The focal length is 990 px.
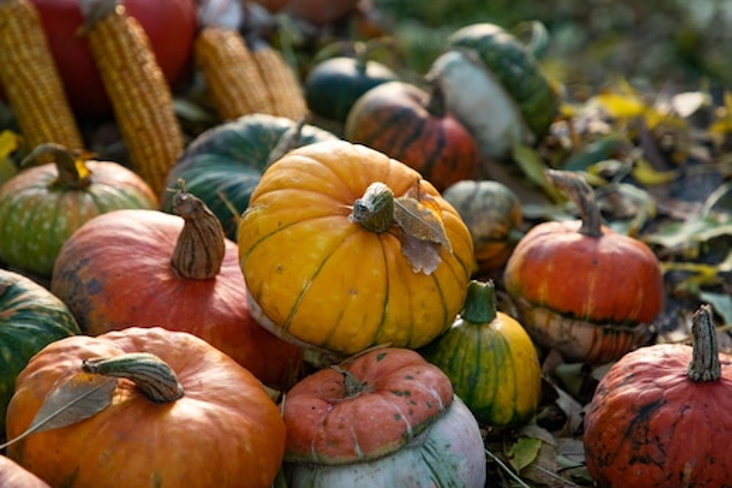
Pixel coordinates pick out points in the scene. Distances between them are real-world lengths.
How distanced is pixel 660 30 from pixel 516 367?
634cm

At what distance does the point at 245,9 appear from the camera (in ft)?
16.3

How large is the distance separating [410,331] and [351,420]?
1.30 ft

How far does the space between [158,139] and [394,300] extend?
1.76 meters

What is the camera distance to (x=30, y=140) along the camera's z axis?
405 cm

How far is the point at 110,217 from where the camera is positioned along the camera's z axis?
2.98 meters

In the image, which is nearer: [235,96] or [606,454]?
[606,454]

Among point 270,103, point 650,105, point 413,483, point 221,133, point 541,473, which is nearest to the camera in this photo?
point 413,483

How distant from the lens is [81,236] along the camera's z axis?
9.57ft

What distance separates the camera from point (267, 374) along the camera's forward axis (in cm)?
289

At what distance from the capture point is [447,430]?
95.7 inches

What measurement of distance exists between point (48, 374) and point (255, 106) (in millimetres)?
2293

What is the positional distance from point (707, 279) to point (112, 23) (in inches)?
103

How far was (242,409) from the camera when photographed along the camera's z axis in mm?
2245

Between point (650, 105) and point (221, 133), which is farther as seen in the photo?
point (650, 105)

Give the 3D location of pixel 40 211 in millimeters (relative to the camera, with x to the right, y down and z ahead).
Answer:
(-1060, -106, 3249)

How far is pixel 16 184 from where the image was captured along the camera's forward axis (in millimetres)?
3368

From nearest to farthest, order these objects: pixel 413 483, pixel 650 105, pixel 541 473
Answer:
pixel 413 483, pixel 541 473, pixel 650 105

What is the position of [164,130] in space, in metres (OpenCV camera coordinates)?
(-0.82, -0.46, 4.04)

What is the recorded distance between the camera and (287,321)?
8.59ft

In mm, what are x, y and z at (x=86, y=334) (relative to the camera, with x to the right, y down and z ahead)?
(-778, 252, 2781)

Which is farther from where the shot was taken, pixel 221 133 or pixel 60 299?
pixel 221 133

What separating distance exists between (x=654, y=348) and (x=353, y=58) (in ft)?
7.94
